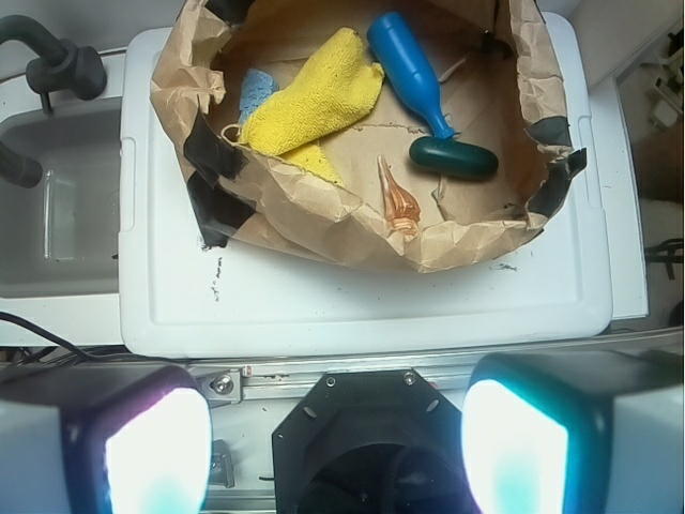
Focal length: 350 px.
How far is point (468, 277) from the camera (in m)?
0.29
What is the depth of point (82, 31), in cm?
31.5
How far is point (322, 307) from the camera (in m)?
0.28
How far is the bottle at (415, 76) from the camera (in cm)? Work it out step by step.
Physical span ≈ 3.3 cm
Edge pixels: (393, 89), (432, 67)
Span in the image = √((432 - 393)² + (89 - 67)²) = 45 px
Depth = focal length · physical span / span in the image = 350 · 3.3 / 45 = 25.7 cm
